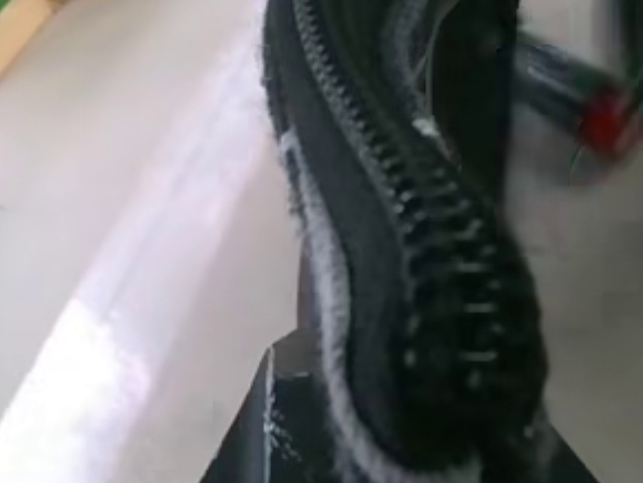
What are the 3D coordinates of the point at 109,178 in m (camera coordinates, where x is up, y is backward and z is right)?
(0.023, -0.320, -0.077)

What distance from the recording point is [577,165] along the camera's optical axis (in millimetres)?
215

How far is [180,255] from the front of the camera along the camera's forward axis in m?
0.263

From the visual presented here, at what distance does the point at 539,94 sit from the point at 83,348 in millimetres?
143

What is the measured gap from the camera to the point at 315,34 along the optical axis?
7.4 centimetres

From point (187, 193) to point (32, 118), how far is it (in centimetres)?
14.3

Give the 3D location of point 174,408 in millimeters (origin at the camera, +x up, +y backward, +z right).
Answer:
(-42, -216, -36)

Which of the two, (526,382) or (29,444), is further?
(29,444)

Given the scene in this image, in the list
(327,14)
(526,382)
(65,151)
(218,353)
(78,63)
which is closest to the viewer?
(526,382)

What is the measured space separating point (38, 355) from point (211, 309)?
0.061 m

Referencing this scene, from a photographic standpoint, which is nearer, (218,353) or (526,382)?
(526,382)

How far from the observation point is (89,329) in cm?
25.7

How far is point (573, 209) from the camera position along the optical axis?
0.204 meters

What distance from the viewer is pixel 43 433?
23.1cm

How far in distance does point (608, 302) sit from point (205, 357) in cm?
9.9

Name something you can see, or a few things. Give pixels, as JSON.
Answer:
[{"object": "grid pouch", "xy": [406, 273]}]

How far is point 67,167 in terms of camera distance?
345 millimetres

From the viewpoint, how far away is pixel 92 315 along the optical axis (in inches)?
10.28
